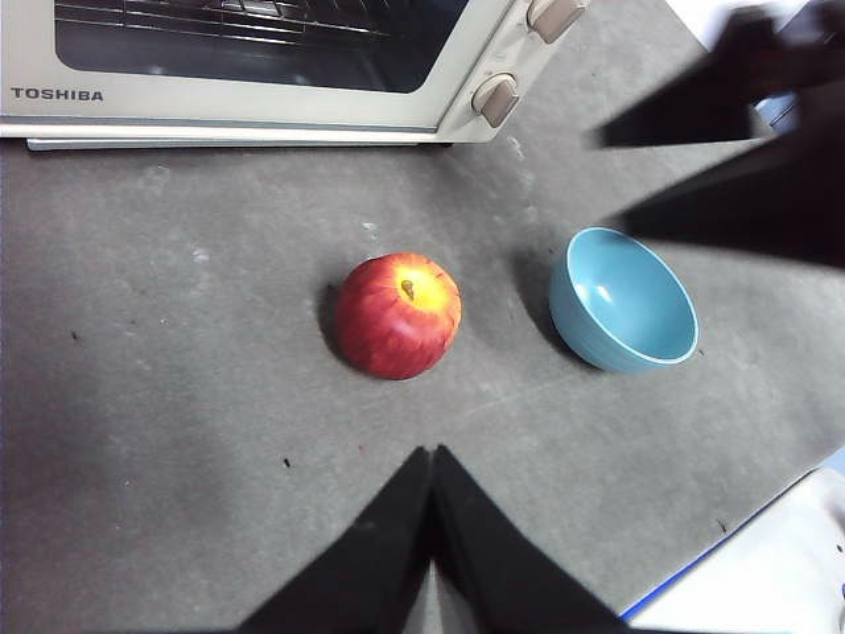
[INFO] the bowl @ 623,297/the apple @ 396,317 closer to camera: apple
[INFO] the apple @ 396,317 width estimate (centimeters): 7.6
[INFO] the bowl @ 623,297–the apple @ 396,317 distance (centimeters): 25.0
